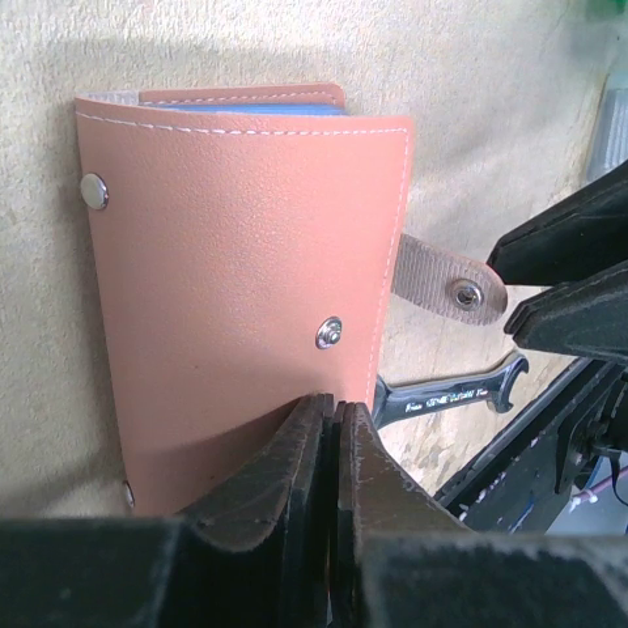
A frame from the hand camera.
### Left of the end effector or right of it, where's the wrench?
right

